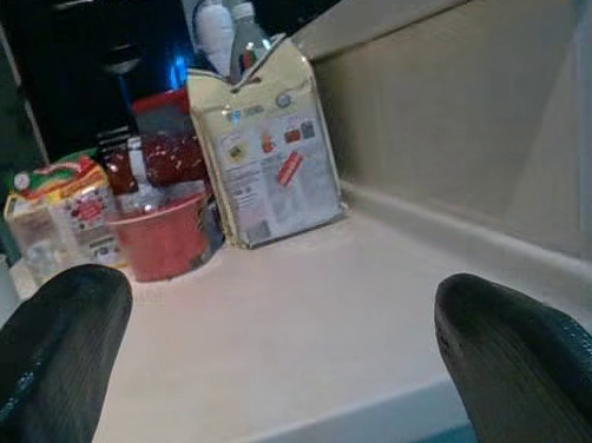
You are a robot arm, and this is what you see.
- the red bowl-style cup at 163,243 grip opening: 99 mm.
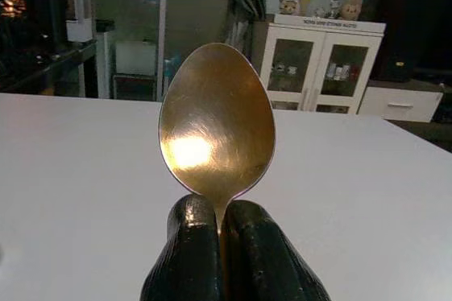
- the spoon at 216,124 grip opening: 47 mm.
